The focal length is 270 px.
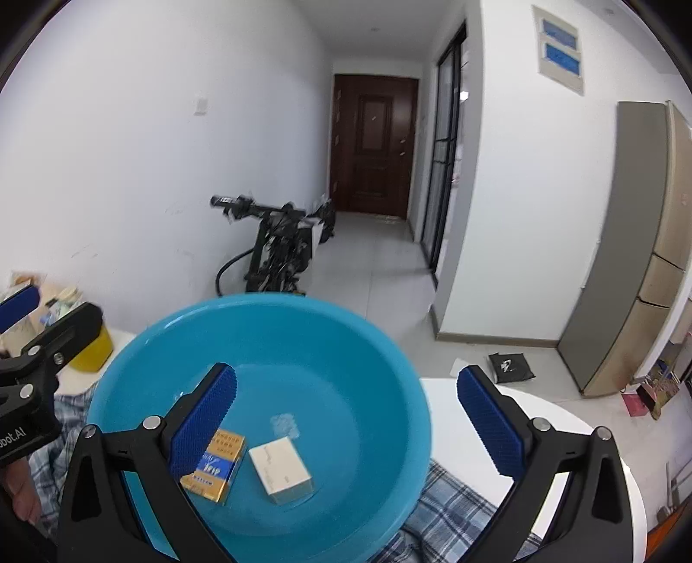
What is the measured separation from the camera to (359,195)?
3.782m

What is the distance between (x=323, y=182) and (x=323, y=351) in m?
3.442

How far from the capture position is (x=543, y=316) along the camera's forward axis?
1354mm

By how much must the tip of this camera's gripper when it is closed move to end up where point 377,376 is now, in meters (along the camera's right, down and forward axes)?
(0.034, 0.055, 0.141)

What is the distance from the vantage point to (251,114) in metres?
1.278

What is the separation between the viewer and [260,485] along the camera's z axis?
21.3 centimetres

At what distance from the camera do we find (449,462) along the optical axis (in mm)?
247

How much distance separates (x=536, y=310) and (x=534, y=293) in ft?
0.441

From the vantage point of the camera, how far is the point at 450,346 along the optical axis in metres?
1.512

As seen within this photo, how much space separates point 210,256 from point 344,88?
3271 millimetres

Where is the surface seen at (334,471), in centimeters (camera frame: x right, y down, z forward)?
(-1.0, 19.2, 23.4)

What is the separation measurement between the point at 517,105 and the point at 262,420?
4.883 ft

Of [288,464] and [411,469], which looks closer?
[411,469]

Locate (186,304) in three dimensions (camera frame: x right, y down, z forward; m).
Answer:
(-0.716, 0.068, 1.054)

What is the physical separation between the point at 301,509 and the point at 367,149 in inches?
154.27

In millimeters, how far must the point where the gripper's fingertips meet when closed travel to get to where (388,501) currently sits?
116

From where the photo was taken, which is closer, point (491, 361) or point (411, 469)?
point (411, 469)

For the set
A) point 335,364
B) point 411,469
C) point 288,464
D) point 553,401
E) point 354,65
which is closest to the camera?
point 411,469

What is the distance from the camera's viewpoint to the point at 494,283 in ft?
4.324

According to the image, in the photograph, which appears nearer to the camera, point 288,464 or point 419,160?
point 288,464

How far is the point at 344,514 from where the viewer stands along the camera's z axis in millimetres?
171

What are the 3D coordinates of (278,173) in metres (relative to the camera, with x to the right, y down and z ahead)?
(-0.514, -0.914, 1.904)

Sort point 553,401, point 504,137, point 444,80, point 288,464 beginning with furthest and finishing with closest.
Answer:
1. point 444,80
2. point 553,401
3. point 504,137
4. point 288,464

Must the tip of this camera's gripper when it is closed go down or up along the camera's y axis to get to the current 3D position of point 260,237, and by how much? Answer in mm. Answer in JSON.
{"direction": "up", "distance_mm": 221}

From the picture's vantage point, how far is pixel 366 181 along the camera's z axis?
365.5 centimetres

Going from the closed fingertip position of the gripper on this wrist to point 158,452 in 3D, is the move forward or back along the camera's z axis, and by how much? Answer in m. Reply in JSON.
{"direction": "back", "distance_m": 0.080}

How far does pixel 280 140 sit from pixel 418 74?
253.8 cm
